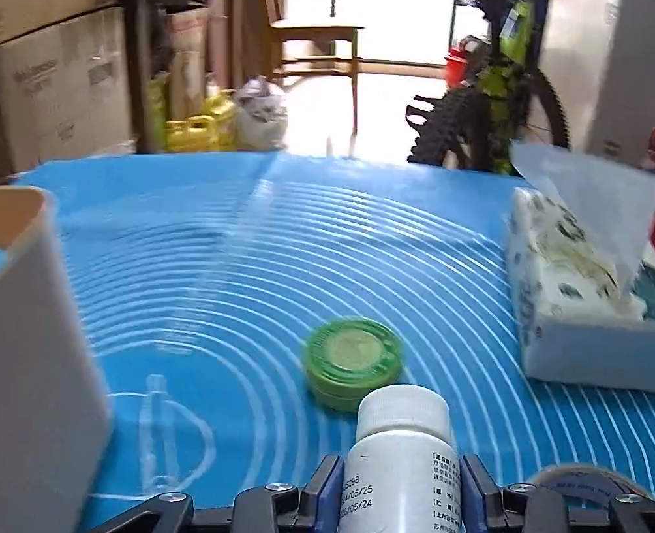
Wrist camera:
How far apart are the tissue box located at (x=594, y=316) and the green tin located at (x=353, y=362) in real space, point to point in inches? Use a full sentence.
A string stretched from the tissue box located at (x=594, y=316) to the green tin located at (x=353, y=362) would measure 4.6 inches.
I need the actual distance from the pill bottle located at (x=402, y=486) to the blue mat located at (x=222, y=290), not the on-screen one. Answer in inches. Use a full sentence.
distance from the pill bottle located at (x=402, y=486) to the blue mat located at (x=222, y=290) is roughly 8.6 inches
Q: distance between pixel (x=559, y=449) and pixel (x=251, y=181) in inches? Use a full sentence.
The Euclidean distance from pixel (x=559, y=449) to pixel (x=251, y=181) measures 13.3 inches.
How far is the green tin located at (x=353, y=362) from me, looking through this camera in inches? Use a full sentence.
Relative to the camera, the green tin located at (x=353, y=362) sits at a depth of 8.9 inches.
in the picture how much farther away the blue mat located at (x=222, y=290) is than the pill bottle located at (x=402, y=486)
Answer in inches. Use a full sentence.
Depth-wise, the blue mat located at (x=222, y=290) exceeds the pill bottle located at (x=402, y=486) by 7.8 inches.
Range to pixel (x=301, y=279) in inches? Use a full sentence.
Pixel (x=301, y=279) lies at roughly 12.3 inches from the camera.
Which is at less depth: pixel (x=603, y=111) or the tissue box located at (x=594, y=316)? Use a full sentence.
In the depth comparison of pixel (x=603, y=111) and the tissue box located at (x=594, y=316), the closer one is the tissue box located at (x=594, y=316).
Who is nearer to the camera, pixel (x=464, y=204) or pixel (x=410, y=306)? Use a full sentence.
Between pixel (x=410, y=306) and pixel (x=464, y=204), the nearer to the camera turns out to be pixel (x=410, y=306).
